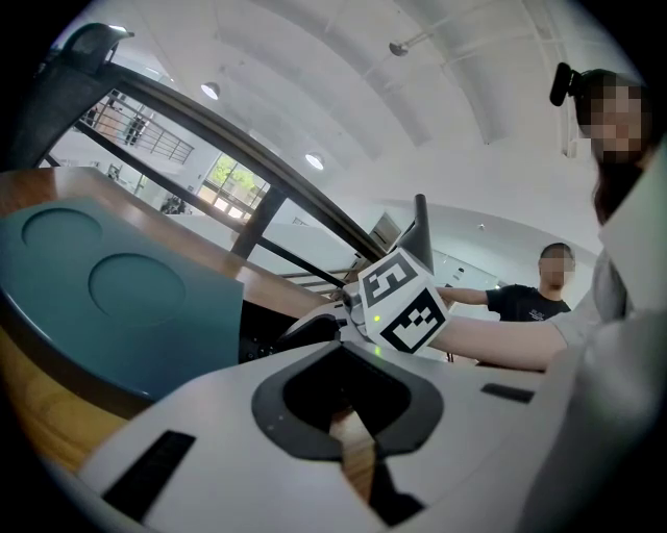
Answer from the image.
**Work out which of the spot at <340, 257> and the spot at <213, 180> is closer to the camera.**
Going with the spot at <340, 257>.

**Depth check: is the spot at <316, 192> in front of the spot at <477, 216> from the camera's point of view? Write 1 for yes and 0 for no.**
1

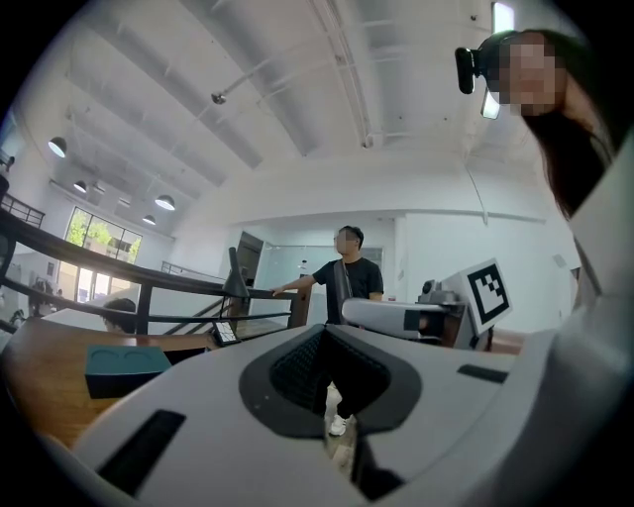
**Work out which of the spot at <366, 318> and the spot at <255, 273> is closer to the camera.**
Going with the spot at <366, 318>.

**Depth check: is the spot at <295, 149> in front of the spot at <260, 310> from the camera's point of view? Write 1 for yes and 0 for no.**
1

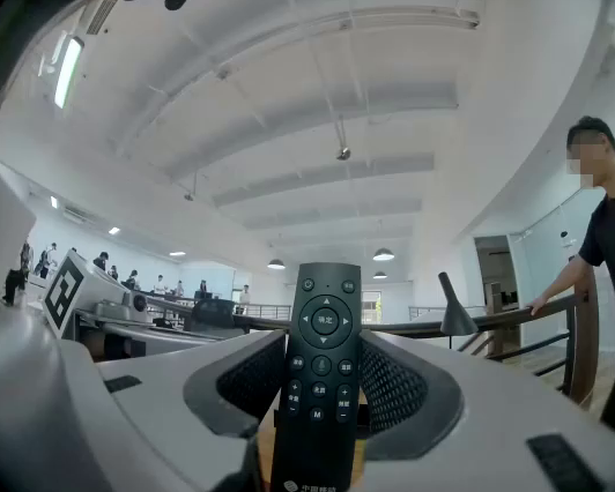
**Work out which of the spot at <385, 131> and the spot at <317, 228> is closer to the camera.**
Going with the spot at <385, 131>.

**Depth check: is the spot at <385, 228> in front of the spot at <410, 118> from the camera's point of view? Write 1 for yes and 0 for no.**
0

